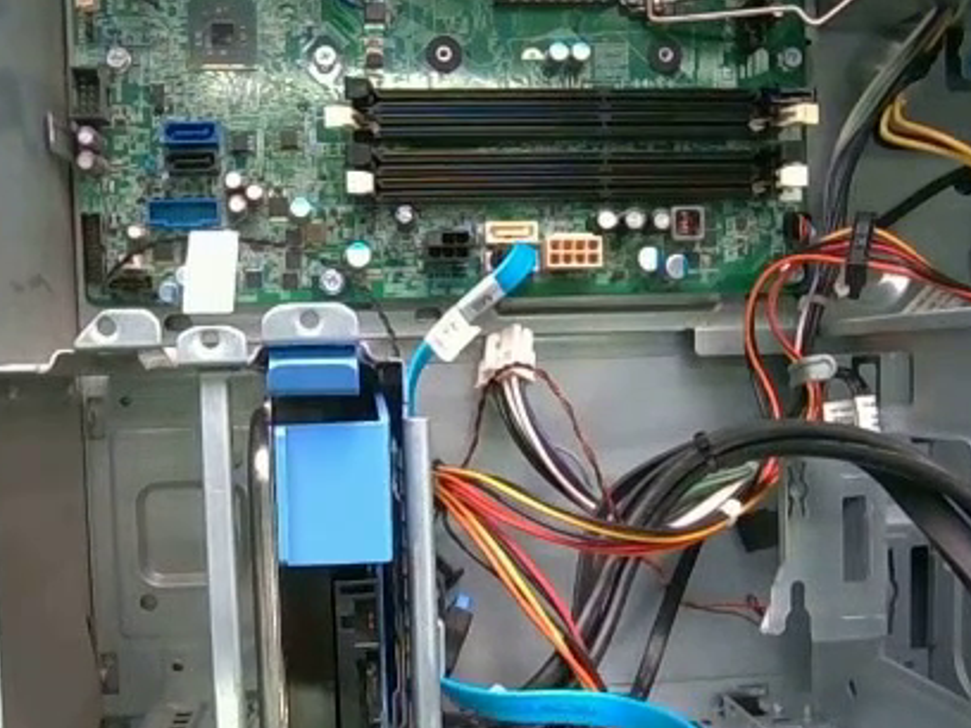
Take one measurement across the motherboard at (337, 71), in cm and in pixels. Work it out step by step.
True span ≈ 24.1 cm
Endpoints: (72, 71), (805, 71)
Span in the image = 805 − 72 = 733 px
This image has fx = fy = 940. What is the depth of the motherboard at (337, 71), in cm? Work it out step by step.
Distance = focal length × true span ÷ span in the image = 940 × 24.1 ÷ 733 = 30.9 cm
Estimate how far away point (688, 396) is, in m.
0.333
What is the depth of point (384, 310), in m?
0.314
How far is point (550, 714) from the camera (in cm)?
22.4
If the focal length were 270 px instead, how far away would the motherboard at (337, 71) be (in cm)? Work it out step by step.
Distance = focal length × true span ÷ span in the image = 270 × 24.1 ÷ 733 = 8.9 cm
